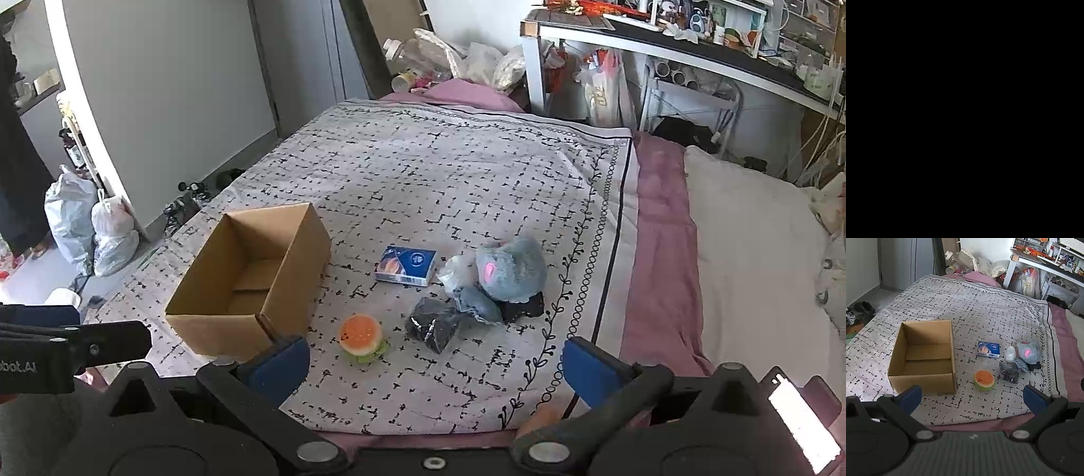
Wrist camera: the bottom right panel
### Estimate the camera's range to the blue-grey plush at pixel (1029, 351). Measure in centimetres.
46.2

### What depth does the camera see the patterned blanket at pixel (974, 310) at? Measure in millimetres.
688

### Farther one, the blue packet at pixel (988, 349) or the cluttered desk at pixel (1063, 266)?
cluttered desk

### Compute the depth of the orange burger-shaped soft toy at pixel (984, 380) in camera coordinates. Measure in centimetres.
40.6

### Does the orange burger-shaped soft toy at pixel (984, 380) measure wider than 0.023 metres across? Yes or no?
Yes.

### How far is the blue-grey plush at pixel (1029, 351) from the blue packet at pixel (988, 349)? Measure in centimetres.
12.3

